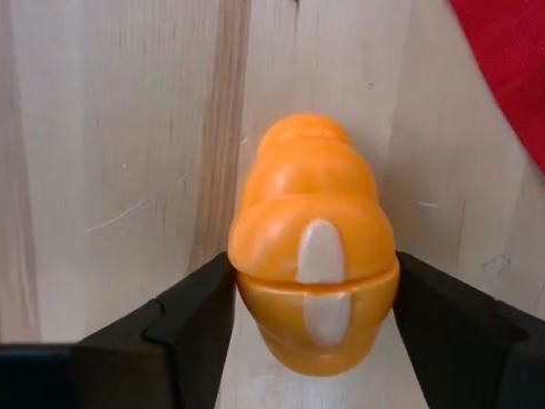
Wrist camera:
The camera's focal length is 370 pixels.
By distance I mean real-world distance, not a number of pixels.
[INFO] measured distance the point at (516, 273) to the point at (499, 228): 18mm
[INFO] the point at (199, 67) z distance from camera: 104mm
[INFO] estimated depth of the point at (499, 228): 116mm
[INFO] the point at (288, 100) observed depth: 107mm
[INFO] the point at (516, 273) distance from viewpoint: 120mm
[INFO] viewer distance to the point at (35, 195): 111mm
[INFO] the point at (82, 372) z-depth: 38mm
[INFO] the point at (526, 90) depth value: 101mm
